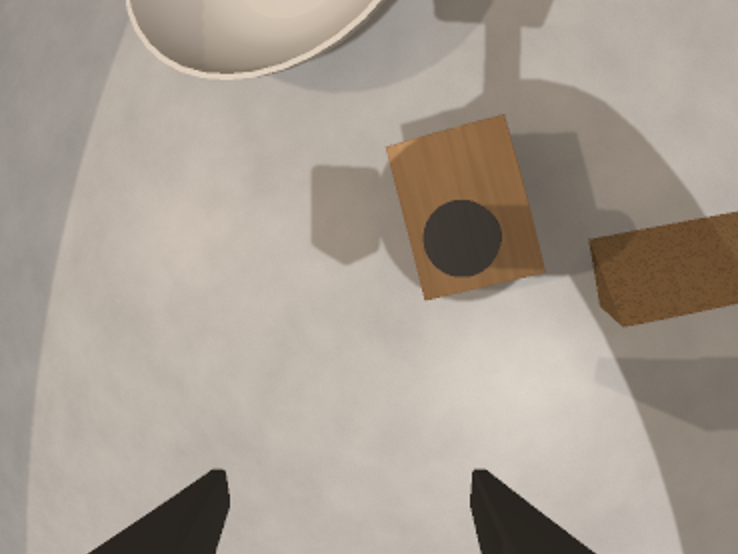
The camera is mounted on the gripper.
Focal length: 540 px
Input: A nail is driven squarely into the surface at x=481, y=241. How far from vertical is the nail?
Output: 0°
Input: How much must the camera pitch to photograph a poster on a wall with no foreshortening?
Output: 74°
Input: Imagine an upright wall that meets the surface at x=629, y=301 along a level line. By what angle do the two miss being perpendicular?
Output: 60°
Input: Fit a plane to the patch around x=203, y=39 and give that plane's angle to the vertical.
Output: 40°
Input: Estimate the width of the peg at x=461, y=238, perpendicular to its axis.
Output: 2.6 cm
